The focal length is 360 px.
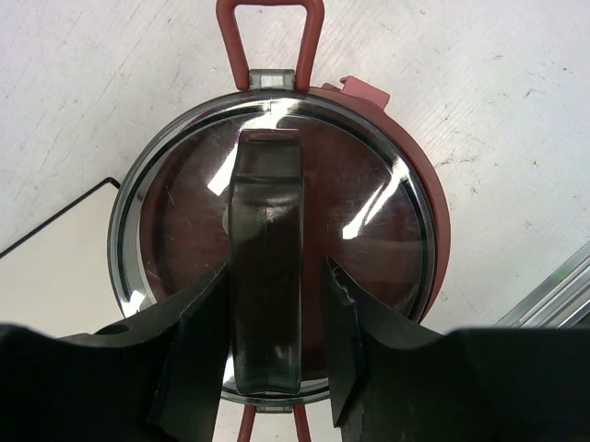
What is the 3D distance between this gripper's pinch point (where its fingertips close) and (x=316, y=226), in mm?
24

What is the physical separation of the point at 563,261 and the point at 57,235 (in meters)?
0.44

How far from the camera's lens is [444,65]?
272 millimetres

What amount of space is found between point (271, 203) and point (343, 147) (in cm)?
4.8

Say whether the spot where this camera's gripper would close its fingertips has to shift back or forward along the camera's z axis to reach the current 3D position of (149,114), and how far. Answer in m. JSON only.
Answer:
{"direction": "forward", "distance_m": 0.139}

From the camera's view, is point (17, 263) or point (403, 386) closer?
point (403, 386)

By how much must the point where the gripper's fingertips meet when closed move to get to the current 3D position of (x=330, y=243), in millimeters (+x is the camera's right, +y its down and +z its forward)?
(22, -9, 9)

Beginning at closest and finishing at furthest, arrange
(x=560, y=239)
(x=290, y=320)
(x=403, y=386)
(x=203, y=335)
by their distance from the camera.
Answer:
(x=403, y=386) < (x=203, y=335) < (x=290, y=320) < (x=560, y=239)

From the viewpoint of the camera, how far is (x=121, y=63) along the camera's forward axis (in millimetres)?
279

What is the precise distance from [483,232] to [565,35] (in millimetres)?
157

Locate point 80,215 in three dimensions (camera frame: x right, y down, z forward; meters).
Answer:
(-0.183, -0.010, 0.305)

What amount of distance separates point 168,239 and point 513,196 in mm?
274

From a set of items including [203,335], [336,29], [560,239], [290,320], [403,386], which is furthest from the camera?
[560,239]

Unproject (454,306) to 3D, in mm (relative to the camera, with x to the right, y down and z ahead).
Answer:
(143, 72, 324)

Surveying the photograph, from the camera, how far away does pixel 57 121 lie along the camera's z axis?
0.29 m

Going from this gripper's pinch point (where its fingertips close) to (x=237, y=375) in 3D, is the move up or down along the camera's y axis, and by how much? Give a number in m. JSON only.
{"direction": "down", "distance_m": 0.039}

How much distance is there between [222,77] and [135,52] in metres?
0.07

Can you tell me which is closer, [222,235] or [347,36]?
[222,235]

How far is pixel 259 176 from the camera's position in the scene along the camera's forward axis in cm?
11.8

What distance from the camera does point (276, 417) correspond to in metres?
0.36

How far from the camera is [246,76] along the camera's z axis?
14.3 centimetres

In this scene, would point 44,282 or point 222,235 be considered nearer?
point 222,235

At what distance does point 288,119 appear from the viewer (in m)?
0.14

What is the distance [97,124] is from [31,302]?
17.7 cm

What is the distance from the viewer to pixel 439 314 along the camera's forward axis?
1.071ft

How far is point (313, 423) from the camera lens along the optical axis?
362 millimetres

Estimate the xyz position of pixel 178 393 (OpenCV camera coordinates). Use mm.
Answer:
(-24, 34, 73)
